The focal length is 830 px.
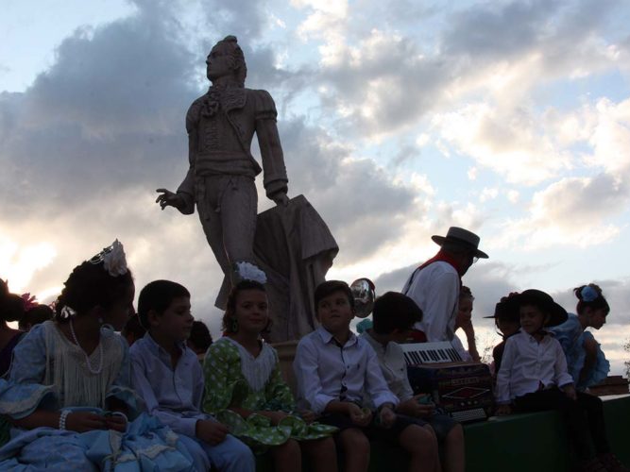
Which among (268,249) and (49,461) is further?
(268,249)

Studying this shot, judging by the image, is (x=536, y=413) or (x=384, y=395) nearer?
(x=384, y=395)

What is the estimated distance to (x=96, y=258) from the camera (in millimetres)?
3306

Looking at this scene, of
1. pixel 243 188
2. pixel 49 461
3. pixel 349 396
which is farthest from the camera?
pixel 243 188

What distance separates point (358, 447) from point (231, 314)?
88cm

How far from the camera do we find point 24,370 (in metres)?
3.07

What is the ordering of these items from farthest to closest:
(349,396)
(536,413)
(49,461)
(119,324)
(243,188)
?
1. (243,188)
2. (536,413)
3. (349,396)
4. (119,324)
5. (49,461)

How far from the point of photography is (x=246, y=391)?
12.5 feet

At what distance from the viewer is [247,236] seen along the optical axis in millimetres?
7831

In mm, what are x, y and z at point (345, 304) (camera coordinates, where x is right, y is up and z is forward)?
(159, -360, 4384)

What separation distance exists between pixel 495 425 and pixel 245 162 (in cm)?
378

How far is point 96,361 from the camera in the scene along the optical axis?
3.24m

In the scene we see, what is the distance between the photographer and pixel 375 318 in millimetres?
4717

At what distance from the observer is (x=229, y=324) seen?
13.5ft

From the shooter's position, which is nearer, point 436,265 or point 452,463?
point 452,463

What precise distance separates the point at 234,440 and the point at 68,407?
0.66 m

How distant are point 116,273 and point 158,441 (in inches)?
27.4

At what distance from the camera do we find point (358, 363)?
434cm

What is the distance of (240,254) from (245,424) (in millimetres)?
4203

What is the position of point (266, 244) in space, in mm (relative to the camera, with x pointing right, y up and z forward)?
(-468, -78, 8091)

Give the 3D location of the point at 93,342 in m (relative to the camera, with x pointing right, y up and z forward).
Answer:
(-0.88, -0.42, 3.28)

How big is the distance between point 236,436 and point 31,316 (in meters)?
2.10

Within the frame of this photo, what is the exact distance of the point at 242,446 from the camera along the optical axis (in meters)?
3.24
